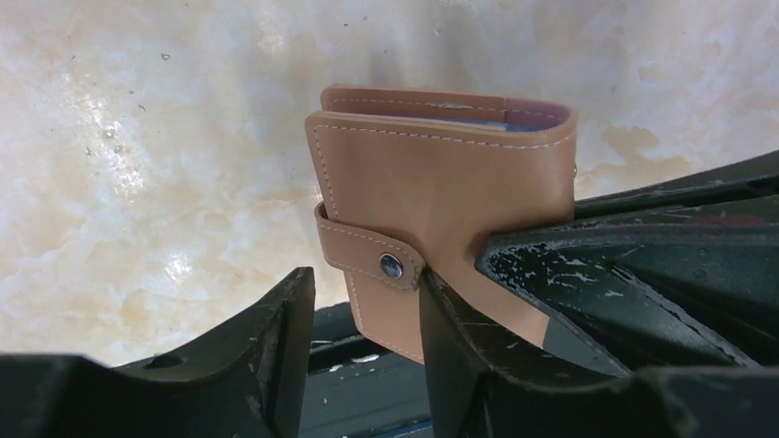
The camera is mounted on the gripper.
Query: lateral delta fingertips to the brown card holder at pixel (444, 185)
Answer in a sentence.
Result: With respect to the gripper tips, the lateral displacement of the brown card holder at pixel (444, 185) is 2.3cm to the right.
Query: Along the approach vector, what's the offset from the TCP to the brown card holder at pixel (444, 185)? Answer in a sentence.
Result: The forward offset of the brown card holder at pixel (444, 185) from the gripper's fingertips along the approach axis is 0.6cm.
